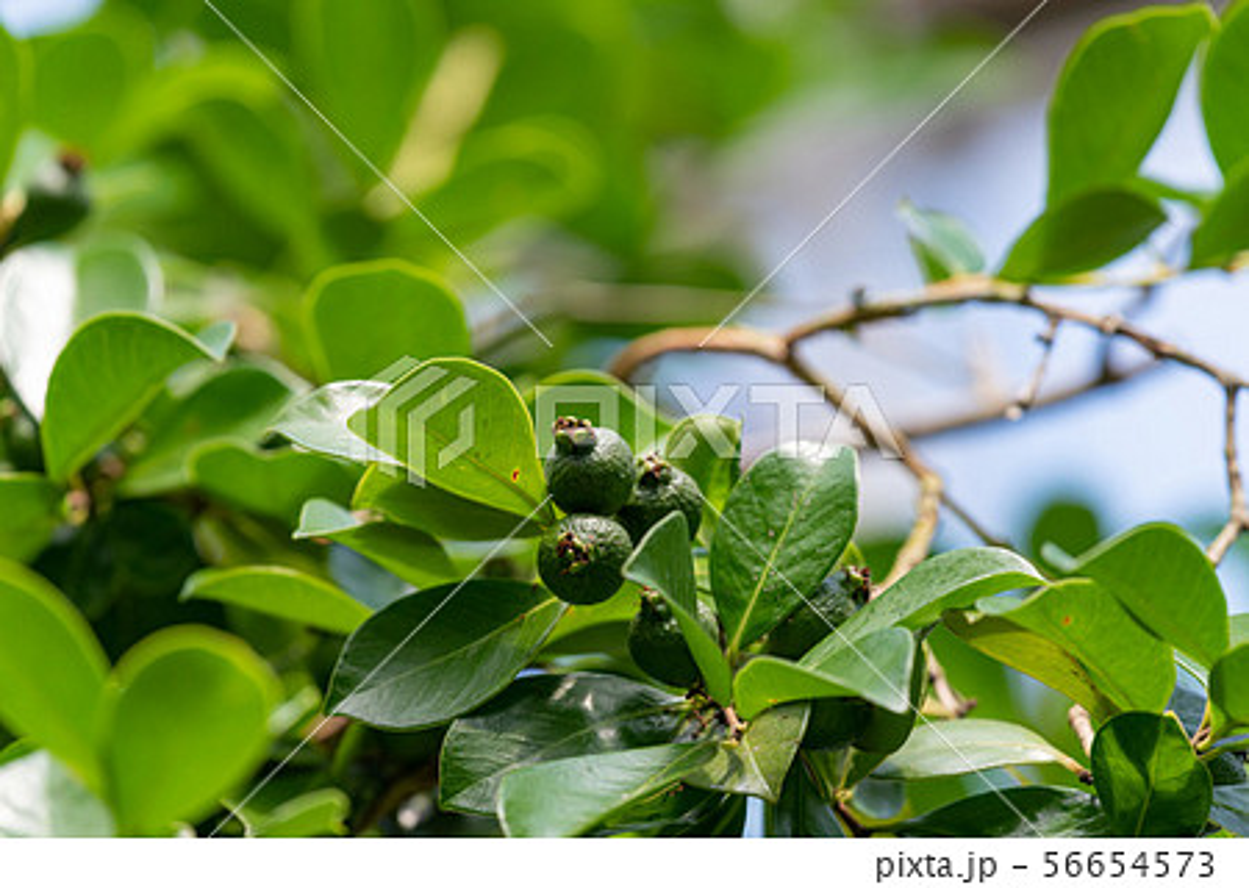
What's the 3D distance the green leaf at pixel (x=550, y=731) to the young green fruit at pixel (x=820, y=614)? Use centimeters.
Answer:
6.9 cm.
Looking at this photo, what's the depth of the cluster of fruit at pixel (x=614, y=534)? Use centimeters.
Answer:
42.3 cm.
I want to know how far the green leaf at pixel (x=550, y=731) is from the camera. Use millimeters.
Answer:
432 mm.
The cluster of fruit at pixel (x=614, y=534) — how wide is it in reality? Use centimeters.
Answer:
4.0 cm.
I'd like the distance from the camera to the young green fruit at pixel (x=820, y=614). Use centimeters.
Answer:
43.1 cm.
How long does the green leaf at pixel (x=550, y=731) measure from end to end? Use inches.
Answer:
2.3 in.
